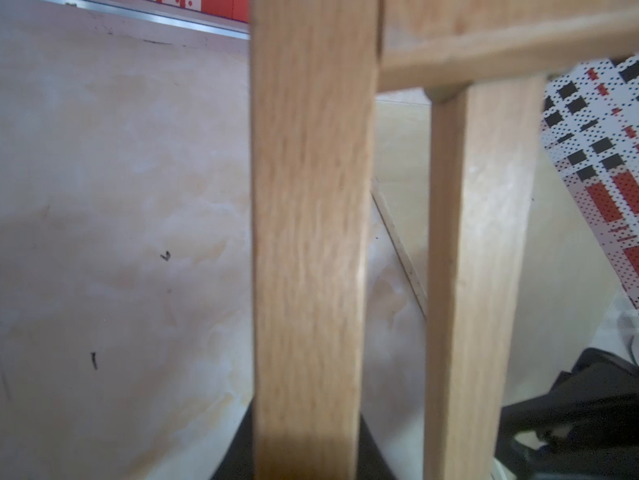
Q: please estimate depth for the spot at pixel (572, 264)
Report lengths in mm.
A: 407mm
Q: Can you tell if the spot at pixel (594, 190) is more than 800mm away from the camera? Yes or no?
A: no
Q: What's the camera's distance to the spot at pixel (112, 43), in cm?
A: 14.7cm
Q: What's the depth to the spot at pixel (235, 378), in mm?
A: 126mm
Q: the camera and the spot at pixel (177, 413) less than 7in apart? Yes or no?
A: yes
